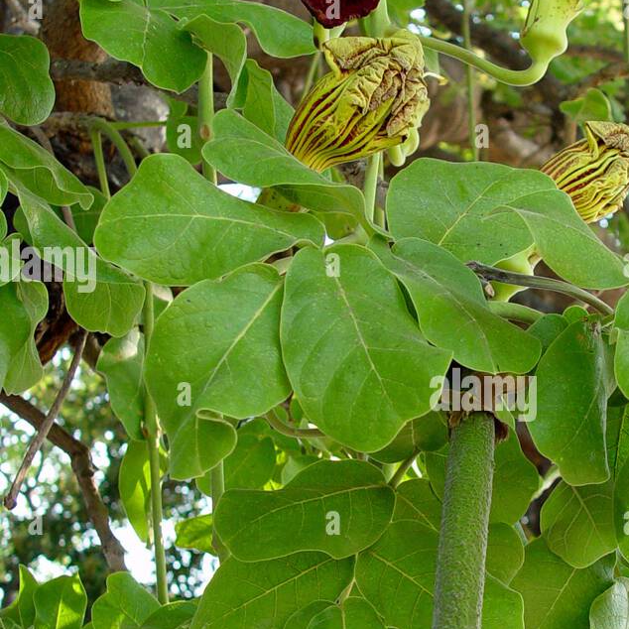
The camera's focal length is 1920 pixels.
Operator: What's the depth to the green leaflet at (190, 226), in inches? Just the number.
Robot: 41.8
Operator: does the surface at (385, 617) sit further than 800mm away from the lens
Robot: Yes
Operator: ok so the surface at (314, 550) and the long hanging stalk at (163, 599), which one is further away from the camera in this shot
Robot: long hanging stalk at (163, 599)
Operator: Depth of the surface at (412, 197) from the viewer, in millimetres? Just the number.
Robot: 1135
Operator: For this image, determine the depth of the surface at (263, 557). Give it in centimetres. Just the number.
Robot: 119.9
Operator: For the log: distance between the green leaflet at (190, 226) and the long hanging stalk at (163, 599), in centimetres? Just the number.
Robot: 44.9
